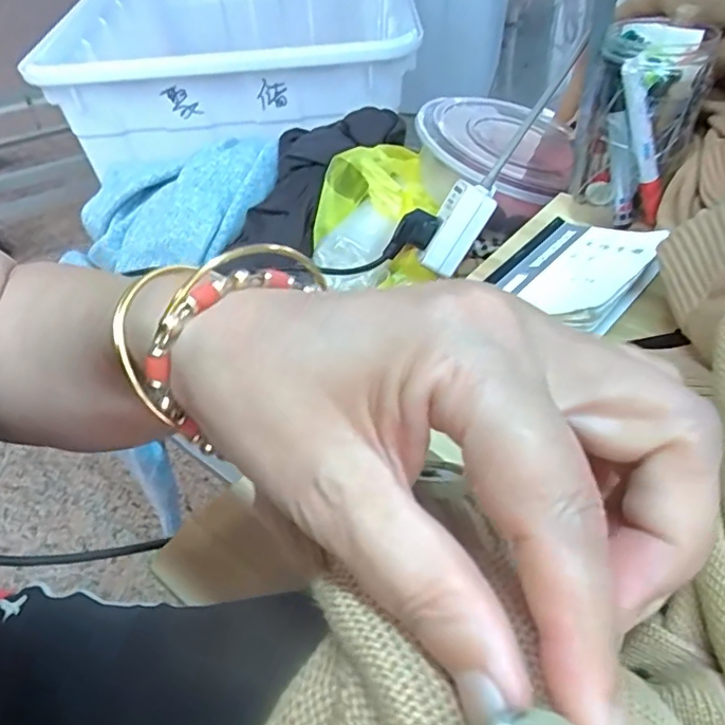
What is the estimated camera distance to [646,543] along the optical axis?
12.2cm

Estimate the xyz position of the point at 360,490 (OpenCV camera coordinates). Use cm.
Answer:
(0.0, 2.6, 12.2)

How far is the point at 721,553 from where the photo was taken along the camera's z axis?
0.237m

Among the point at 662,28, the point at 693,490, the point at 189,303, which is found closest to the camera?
the point at 693,490

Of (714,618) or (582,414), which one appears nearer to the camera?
(582,414)

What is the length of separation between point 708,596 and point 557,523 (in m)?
0.169

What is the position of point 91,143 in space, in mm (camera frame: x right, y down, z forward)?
(-527, -427, 1169)

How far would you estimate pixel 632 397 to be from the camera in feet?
0.403

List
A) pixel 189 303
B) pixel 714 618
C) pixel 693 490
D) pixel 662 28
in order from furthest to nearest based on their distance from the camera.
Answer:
1. pixel 662 28
2. pixel 714 618
3. pixel 189 303
4. pixel 693 490

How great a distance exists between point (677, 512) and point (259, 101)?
1156 millimetres

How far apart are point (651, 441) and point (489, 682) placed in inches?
2.23

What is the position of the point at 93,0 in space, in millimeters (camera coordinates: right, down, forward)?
(-631, -849, 1409)

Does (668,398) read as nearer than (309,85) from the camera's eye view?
Yes

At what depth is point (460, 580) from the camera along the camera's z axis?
117mm

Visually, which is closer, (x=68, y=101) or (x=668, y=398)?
(x=668, y=398)

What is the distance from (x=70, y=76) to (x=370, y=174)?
752 millimetres

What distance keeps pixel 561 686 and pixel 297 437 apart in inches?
2.67

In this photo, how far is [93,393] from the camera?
0.226 m

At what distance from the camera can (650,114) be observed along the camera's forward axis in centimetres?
46.1

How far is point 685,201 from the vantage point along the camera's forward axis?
0.486 metres

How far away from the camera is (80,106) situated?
110.8cm

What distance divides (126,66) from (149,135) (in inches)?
4.91

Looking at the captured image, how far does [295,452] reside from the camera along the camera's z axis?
0.126 m
